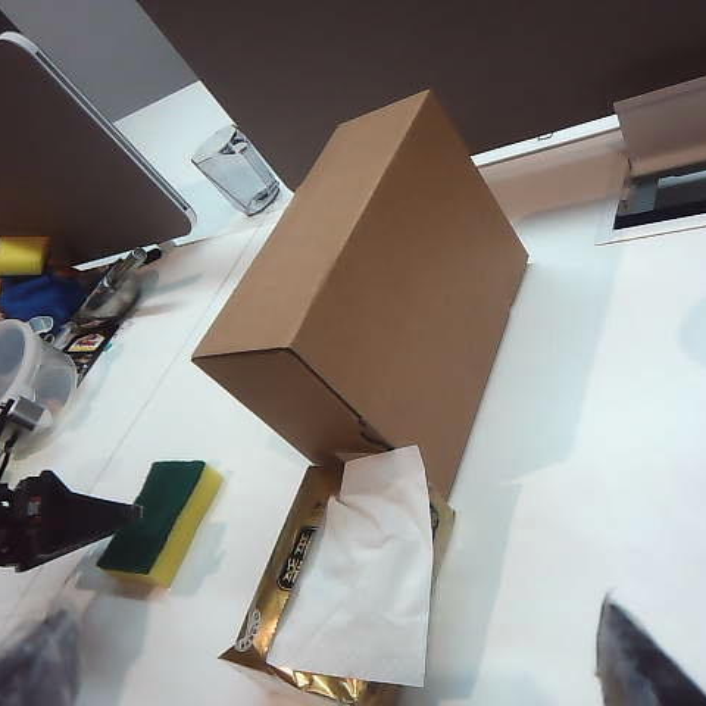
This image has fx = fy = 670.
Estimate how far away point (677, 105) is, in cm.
54.6
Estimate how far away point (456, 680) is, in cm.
37.7
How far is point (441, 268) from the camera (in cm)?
46.7
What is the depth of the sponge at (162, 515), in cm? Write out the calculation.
Physical size ≈ 10.3 cm
Opposite edges: (132, 577), (189, 462)
Size in pixels = √((189 - 132)² + (577 - 462)²) = 128 px
Distance = focal length · physical size / size in pixels = 670 · 10.3 / 128 = 53.9 cm
